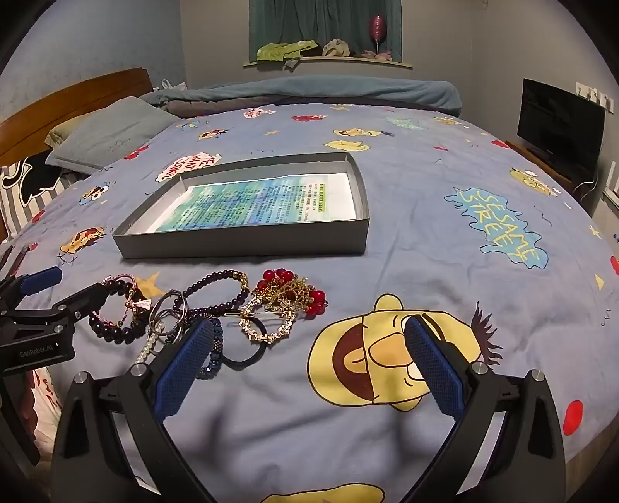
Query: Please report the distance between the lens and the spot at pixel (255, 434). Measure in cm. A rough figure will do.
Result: 12 cm.
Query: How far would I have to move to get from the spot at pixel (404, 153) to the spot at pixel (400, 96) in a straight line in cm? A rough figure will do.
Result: 83 cm.
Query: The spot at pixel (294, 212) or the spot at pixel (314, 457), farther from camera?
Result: The spot at pixel (294, 212).
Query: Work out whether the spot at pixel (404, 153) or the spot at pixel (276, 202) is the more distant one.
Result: The spot at pixel (404, 153).
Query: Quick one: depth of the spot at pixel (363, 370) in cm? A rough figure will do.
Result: 14 cm.
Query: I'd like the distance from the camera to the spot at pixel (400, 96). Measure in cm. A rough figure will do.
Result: 94 cm.
